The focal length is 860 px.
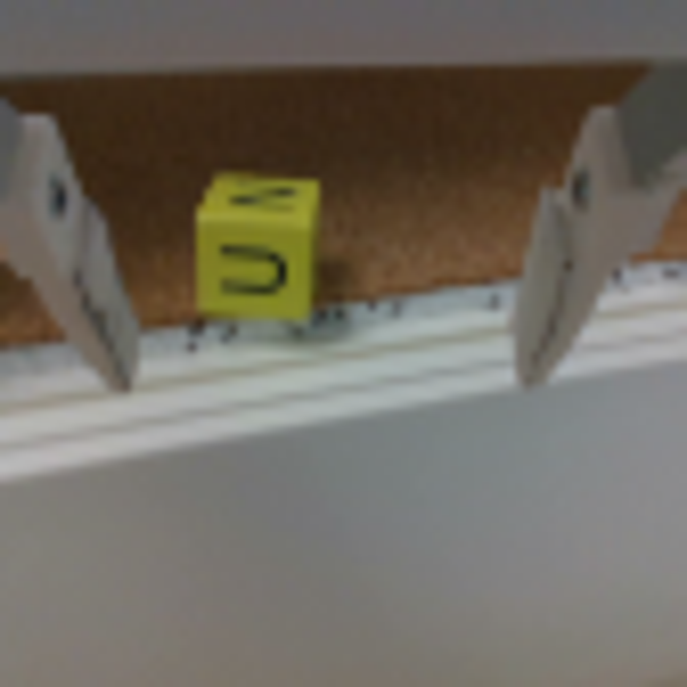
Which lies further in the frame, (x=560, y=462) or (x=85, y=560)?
(x=560, y=462)

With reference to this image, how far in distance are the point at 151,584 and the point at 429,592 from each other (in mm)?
99

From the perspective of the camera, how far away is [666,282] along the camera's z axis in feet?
1.089

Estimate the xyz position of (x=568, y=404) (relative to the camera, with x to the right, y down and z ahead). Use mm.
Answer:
(73, 20, 290)

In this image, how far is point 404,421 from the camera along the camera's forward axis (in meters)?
0.272

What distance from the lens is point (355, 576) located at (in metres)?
0.290

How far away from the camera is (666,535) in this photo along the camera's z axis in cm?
32.5

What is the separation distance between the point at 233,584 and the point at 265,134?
25.0cm

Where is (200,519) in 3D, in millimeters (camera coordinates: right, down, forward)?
(-45, 52, 258)

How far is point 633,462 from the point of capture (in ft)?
0.996

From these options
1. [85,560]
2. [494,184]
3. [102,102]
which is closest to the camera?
[85,560]

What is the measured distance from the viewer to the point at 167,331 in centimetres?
27.9

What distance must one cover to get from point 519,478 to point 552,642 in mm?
86

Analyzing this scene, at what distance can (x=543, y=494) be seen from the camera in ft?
0.980

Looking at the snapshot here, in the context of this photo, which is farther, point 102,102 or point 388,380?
point 102,102

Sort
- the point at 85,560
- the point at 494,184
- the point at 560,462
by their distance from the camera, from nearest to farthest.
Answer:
the point at 85,560 → the point at 560,462 → the point at 494,184

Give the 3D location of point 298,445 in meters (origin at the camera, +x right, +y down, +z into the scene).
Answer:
(-0.016, 0.031, 0.261)

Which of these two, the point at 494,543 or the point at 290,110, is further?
the point at 290,110

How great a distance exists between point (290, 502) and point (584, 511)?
11.0cm

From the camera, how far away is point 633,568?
328 millimetres

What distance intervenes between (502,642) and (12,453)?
196mm

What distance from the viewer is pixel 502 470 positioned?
0.290 metres

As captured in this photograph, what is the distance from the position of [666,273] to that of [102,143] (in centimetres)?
26.7
